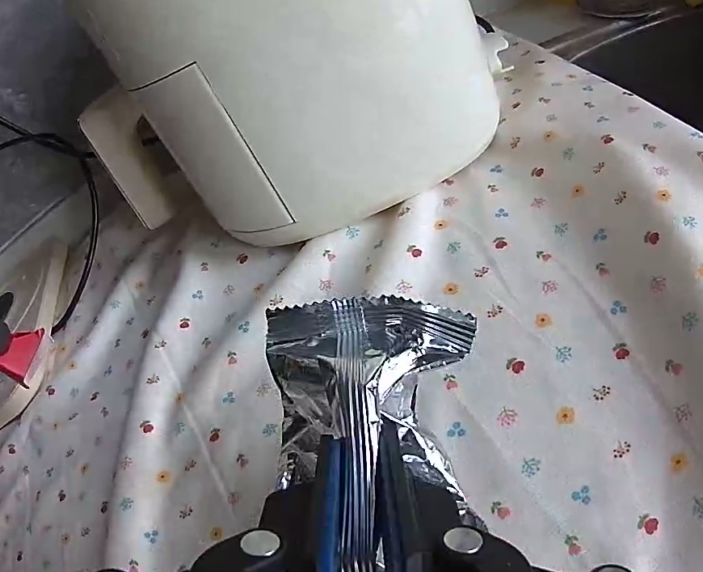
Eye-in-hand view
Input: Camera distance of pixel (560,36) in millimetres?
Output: approx. 375 millimetres
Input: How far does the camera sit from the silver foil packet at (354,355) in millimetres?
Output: approx. 124 millimetres
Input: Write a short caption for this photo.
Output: Gripper reaching a shiny packet on patterned fabric
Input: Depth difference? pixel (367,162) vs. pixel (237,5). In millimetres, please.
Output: approx. 70 millimetres
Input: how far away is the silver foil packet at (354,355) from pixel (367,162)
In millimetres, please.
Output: approx. 164 millimetres
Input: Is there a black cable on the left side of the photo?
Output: Yes, there is.
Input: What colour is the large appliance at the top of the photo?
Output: The appliance is off-white.
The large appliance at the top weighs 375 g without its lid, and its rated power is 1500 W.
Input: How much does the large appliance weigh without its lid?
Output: 375 g
